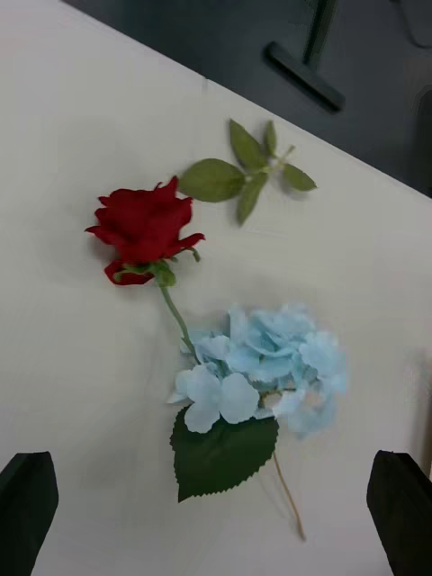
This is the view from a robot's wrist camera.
Is a blue flower visible?

yes

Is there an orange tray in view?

no

I want to know how far the red flower @ (145, 225) is from pixel (72, 193).

3.4 in

Pixel (61, 360) and pixel (352, 244): which one is nearer to the camera?

pixel (61, 360)

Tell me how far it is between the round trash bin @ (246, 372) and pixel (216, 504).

round trash bin not visible

